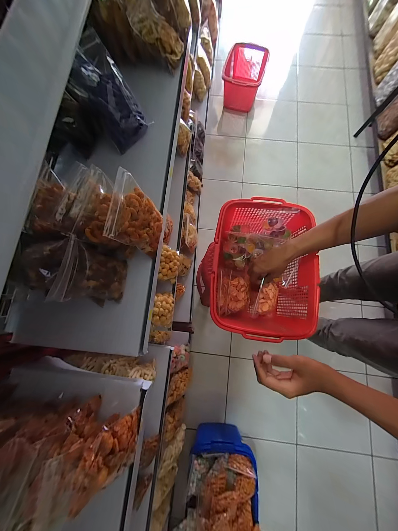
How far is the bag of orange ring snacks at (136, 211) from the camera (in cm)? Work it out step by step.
Opposite edges: (129, 172), (114, 240)
True span ≈ 12.2 cm
Apparent span = sqrt((129 - 114)^2 + (240 - 172)^2) = 70 px
Focal length ≈ 180 px
Distance = focal length * true span / apparent span = 180 * 12.2 / 70 = 31.4 cm
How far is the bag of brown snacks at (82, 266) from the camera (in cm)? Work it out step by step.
Opposite edges: (58, 268), (123, 294)
True span ≈ 11.8 cm
Apparent span = sqrt((123 - 58)^2 + (294 - 268)^2) = 70 px
Distance = focal length * true span / apparent span = 180 * 11.8 / 70 = 30.3 cm
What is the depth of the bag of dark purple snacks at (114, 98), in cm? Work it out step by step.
Opposite edges: (81, 37), (143, 136)
True span ≈ 25.6 cm
Apparent span = sqrt((143 - 81)^2 + (136 - 37)^2) = 117 px
Distance = focal length * true span / apparent span = 180 * 25.6 / 117 = 39.4 cm
